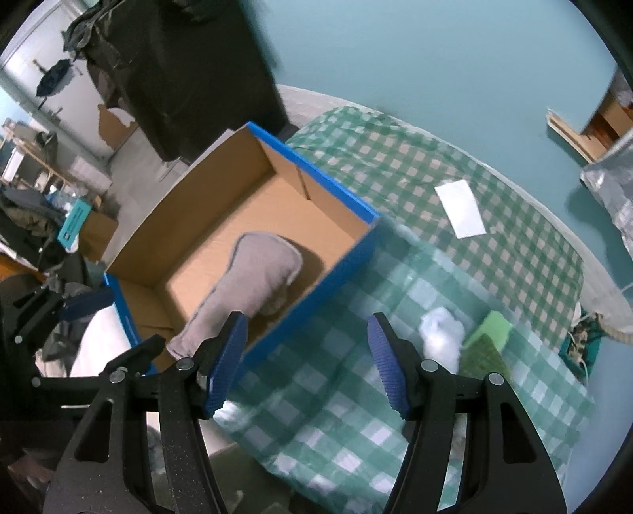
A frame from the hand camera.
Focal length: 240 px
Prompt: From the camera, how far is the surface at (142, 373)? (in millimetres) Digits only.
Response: 115

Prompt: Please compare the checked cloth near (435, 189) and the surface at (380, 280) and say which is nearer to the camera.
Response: surface at (380, 280)

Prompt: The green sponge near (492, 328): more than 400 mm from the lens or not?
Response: No.

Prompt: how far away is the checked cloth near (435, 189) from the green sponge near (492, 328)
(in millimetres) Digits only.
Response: 547

